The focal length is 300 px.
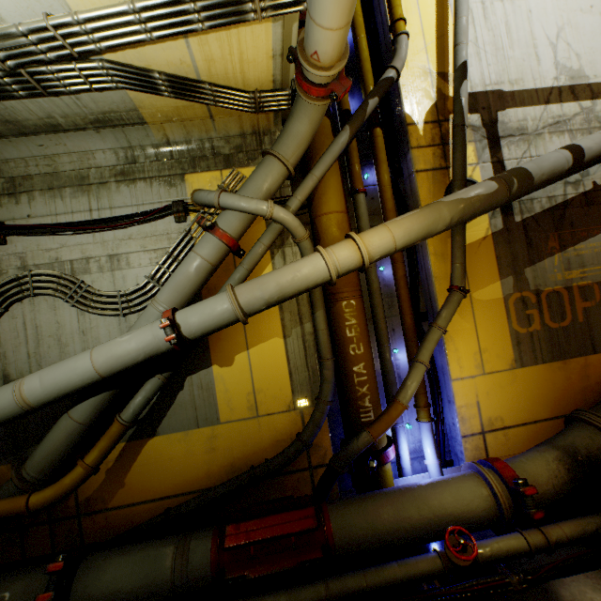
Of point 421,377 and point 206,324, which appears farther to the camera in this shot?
point 421,377

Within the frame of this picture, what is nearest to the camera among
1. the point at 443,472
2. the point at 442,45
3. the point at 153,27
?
the point at 153,27

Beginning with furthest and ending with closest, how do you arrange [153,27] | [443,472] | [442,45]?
[442,45] → [443,472] → [153,27]

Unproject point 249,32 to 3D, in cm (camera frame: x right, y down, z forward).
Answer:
(-63, -328, 368)

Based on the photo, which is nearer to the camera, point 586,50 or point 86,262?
point 86,262

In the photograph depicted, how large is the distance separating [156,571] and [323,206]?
19.3 ft

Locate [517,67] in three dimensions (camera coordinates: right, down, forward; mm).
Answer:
(4406, -4729, 6090)

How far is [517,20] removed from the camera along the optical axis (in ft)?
20.2

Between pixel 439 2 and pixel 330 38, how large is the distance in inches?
189

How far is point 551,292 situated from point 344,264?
458 cm

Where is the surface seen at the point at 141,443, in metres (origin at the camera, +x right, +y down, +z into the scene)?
(-2.72, 2.45, 5.14)

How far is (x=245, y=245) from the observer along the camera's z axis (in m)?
5.45

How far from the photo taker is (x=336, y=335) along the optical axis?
211 inches

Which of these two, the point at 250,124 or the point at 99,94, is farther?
the point at 250,124

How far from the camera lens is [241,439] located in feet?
17.3

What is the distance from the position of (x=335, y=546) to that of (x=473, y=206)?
17.2ft

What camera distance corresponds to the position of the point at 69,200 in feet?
17.2

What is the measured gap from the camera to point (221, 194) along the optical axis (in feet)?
15.1

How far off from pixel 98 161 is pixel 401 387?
258 inches

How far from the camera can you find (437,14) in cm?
600

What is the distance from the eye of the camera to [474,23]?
606 cm

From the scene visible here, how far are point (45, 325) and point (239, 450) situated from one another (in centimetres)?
395

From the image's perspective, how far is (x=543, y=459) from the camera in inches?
181
